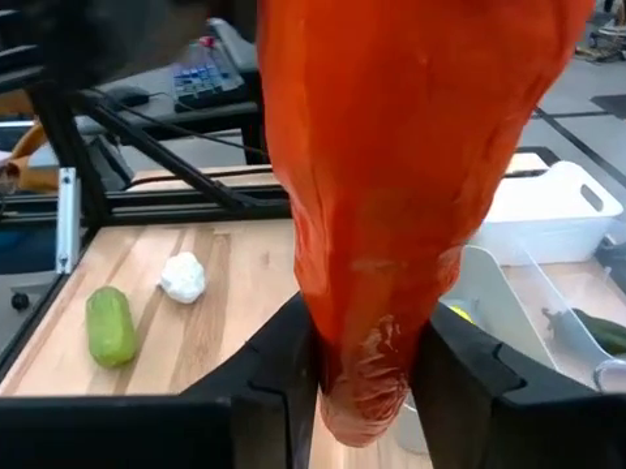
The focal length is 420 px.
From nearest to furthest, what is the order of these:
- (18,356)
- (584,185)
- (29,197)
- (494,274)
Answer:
(494,274) → (18,356) → (584,185) → (29,197)

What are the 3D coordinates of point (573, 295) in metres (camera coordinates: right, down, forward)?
(0.321, 0.075, 0.517)

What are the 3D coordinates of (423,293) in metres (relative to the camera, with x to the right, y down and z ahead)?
(0.019, 0.010, 0.075)

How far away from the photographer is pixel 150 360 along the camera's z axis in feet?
1.549

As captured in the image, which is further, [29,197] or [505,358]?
[29,197]

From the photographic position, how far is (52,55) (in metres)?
0.117

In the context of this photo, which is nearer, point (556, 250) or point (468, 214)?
point (468, 214)

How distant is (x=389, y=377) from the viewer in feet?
0.295

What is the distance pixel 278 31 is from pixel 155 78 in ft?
4.004

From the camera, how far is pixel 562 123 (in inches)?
121.00

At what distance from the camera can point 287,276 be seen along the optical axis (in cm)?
57.0

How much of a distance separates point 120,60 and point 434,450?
11.2 centimetres

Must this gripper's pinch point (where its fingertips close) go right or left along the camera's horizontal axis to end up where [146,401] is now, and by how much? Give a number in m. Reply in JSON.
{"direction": "left", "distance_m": 0.026}

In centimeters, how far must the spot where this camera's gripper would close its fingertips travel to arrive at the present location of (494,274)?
38.7

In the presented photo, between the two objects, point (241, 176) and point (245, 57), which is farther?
point (245, 57)

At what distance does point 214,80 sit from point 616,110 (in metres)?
3.401

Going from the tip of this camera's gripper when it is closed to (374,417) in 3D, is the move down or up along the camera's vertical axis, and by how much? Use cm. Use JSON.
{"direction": "down", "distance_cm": 2.5}

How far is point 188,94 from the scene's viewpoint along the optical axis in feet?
3.355

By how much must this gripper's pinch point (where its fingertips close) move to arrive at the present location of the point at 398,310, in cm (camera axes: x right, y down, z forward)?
(0.3, -0.5, -3.3)

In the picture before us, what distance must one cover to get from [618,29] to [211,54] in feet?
15.302

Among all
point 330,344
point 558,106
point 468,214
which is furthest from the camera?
point 558,106

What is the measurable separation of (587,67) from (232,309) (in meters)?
4.864

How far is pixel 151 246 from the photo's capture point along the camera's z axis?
0.639m

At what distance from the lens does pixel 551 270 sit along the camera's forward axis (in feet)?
1.813

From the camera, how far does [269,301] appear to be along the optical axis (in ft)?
1.756

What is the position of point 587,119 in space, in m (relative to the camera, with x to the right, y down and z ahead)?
(2.043, -0.859, 3.118)

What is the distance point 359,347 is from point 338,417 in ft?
0.099
